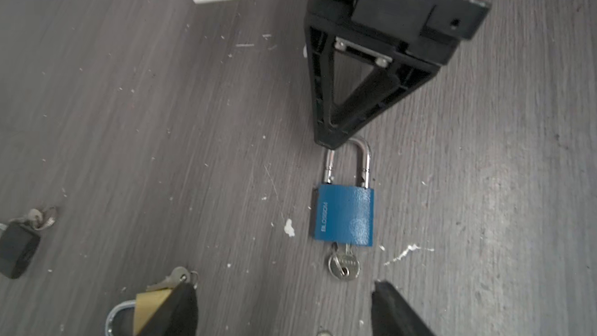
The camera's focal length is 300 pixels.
If objects were handed over in order from the top of the image to the bottom, which of the blue padlock or the silver key seen at (343,264) would be handed over last? The silver key
Suppose a haze effect is added that grows stronger toward the top of the picture; which of the blue padlock or the silver key seen at (343,264) looks hazier? The blue padlock
